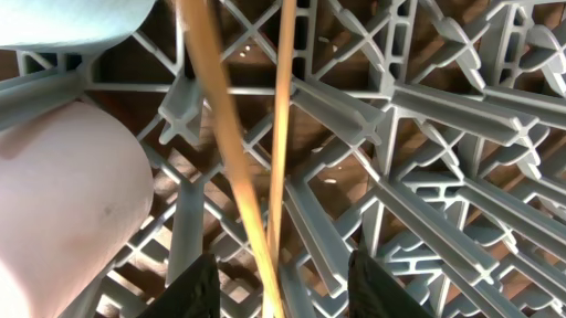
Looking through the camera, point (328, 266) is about 123 mm away.
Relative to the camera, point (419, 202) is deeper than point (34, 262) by 82 mm.
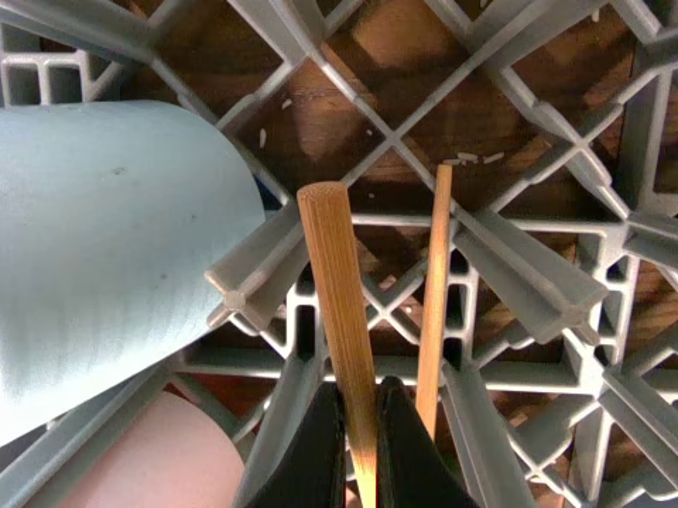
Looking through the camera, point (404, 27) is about 144 mm away.
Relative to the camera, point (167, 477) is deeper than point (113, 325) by 45 mm.
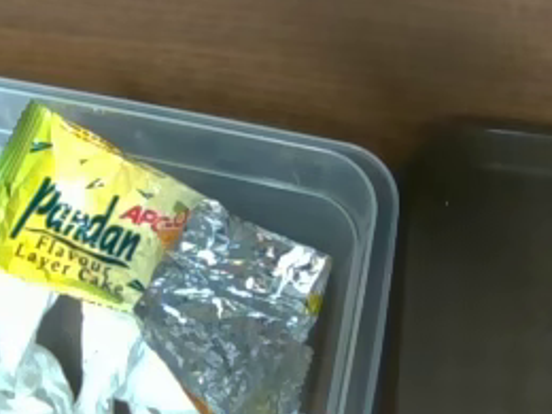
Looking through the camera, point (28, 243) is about 231 mm away.
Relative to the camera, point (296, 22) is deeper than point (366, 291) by 142 mm.
